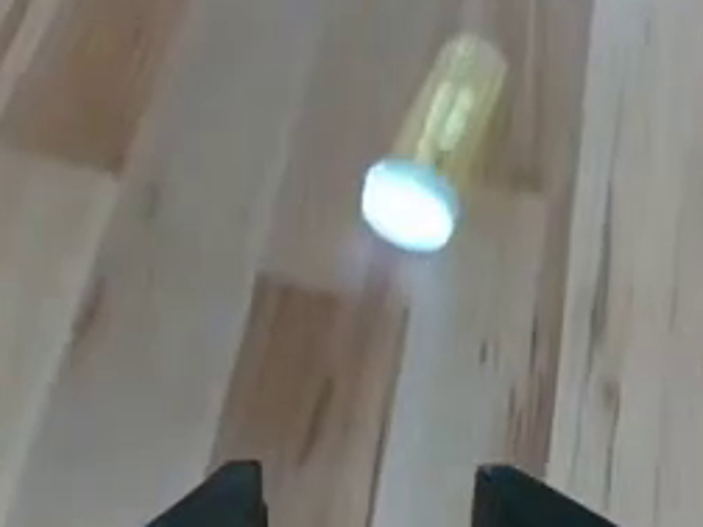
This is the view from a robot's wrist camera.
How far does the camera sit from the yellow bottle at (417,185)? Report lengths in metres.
0.249 metres.
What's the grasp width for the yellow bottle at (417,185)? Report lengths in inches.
1.0 inches.
